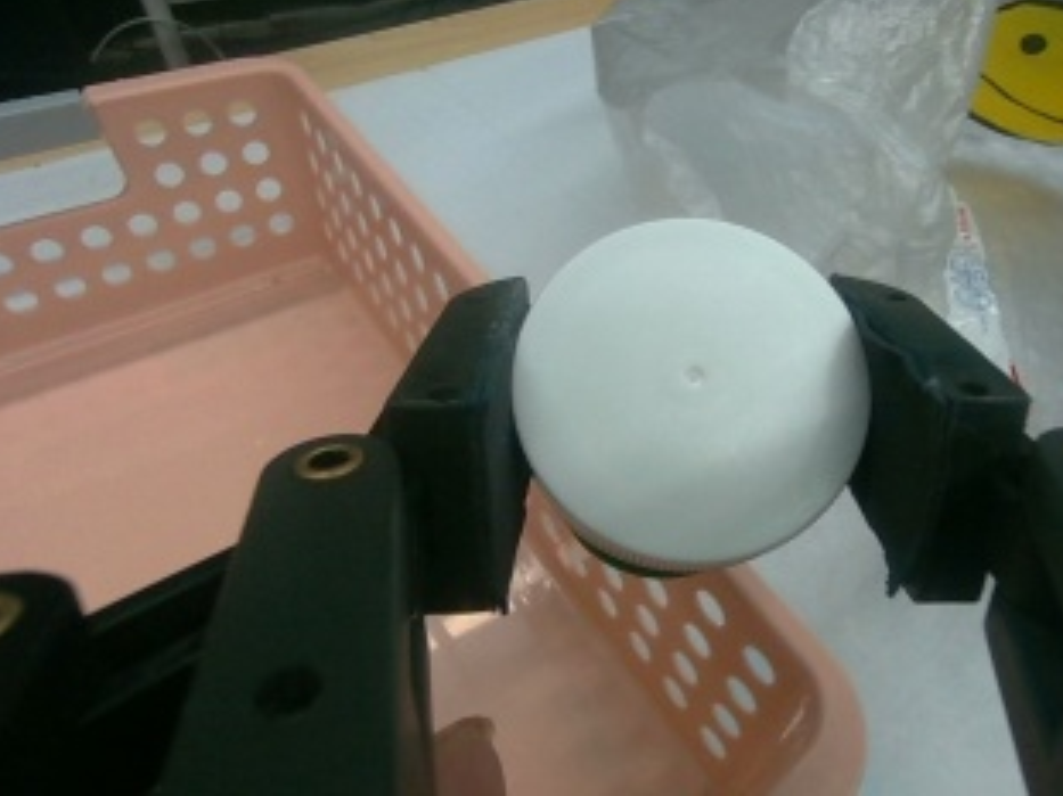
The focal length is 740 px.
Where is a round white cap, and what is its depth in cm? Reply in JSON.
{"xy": [692, 391], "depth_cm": 7.7}
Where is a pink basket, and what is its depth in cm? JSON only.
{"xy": [179, 326], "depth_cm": 28.3}
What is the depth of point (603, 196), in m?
0.361
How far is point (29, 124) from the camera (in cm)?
23.3
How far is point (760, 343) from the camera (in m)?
0.079
